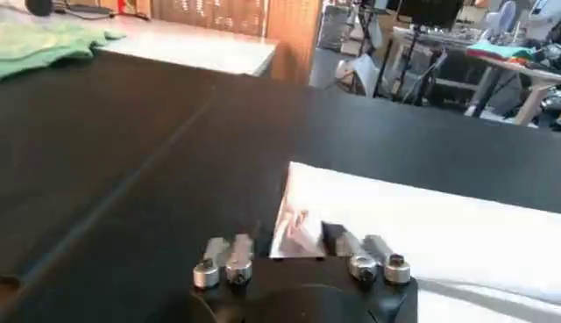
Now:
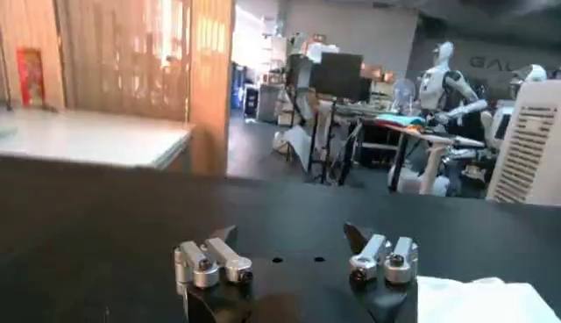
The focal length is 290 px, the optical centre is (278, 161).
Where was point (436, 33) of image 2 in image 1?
out of view
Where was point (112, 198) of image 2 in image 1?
[229, 100]
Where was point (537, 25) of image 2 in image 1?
out of view
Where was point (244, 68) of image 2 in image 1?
out of view
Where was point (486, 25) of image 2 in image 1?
out of view
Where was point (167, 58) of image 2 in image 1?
out of view
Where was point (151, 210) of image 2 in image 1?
[268, 113]
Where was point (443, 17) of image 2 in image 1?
out of view
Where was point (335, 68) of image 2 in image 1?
out of view
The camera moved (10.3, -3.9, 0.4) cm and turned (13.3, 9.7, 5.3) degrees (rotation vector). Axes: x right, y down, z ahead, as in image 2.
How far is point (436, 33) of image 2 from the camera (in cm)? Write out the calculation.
In image 1: out of view, so can't triangulate
Depth ≈ 666.4 cm
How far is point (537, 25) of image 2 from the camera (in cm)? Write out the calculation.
In image 1: out of view, so can't triangulate
Depth ≈ 611.2 cm
